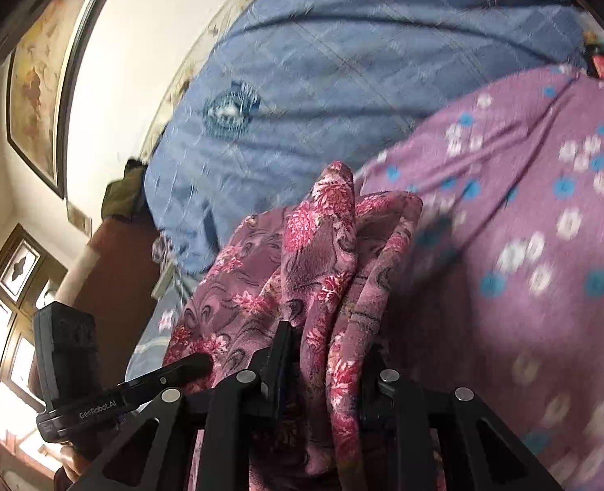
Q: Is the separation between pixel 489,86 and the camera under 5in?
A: No.
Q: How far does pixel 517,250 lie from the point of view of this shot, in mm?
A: Its depth is about 141mm.
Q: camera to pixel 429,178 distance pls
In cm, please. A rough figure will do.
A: 26cm from the camera.
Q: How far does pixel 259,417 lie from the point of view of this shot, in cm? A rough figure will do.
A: Its depth is about 6cm.
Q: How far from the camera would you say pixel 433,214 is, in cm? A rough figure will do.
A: Pixel 433,214 sits about 23cm away.
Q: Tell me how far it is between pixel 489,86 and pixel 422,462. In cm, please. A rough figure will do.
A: approx 40cm
